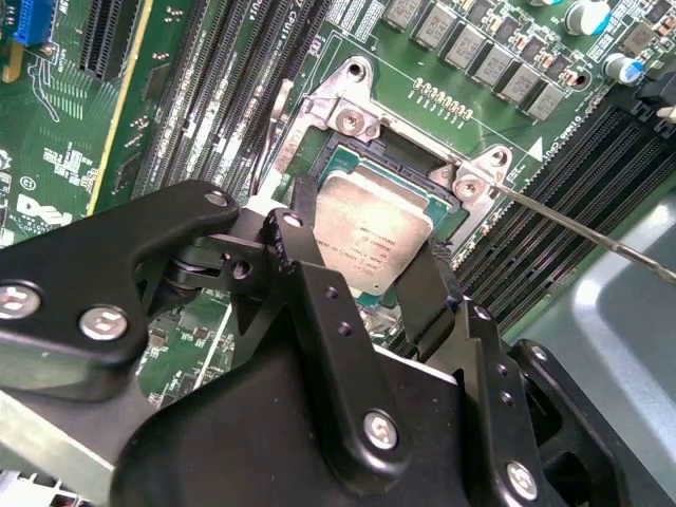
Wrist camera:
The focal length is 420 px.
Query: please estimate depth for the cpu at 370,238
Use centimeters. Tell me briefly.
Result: The distance between the lens and the cpu at 370,238 is 14.9 centimeters.
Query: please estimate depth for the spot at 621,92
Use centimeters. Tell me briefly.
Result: The distance between the lens and the spot at 621,92 is 12.5 centimeters.
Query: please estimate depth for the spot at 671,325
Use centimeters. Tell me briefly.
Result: The distance between the lens and the spot at 671,325 is 13.7 centimeters.
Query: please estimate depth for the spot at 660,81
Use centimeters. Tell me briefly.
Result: The distance between the lens and the spot at 660,81 is 11.5 centimeters.
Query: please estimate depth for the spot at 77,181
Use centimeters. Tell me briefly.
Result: The distance between the lens and the spot at 77,181 is 14.6 centimeters.
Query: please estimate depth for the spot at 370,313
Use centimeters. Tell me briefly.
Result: The distance between the lens and the spot at 370,313 is 17.4 centimeters.
